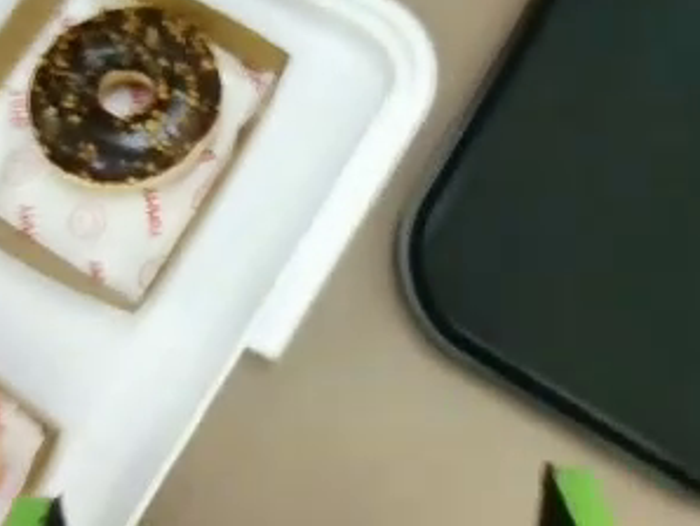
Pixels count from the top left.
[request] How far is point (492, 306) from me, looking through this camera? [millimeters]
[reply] 417mm.
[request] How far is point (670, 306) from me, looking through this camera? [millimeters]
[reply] 430mm.
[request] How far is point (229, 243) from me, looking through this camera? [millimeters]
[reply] 400mm.
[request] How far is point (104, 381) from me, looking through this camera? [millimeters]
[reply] 384mm.
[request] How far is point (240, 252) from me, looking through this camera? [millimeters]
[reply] 399mm.
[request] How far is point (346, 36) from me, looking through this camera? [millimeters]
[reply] 415mm.
